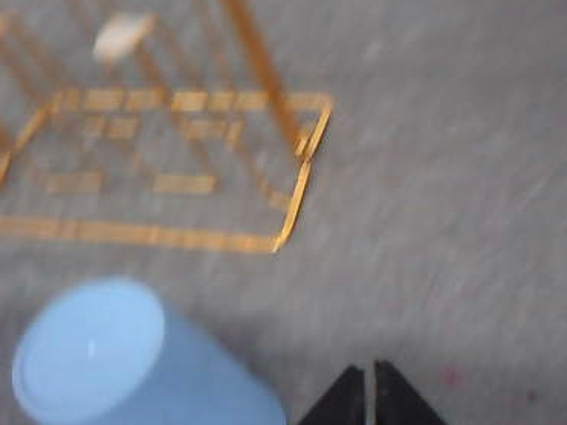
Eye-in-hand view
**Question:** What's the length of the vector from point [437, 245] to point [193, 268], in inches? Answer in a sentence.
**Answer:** Taking depth into account, point [437, 245] and point [193, 268] are 5.6in apart.

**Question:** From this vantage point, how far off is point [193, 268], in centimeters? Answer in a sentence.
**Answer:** From the viewpoint of this photo, point [193, 268] is 41.2cm away.

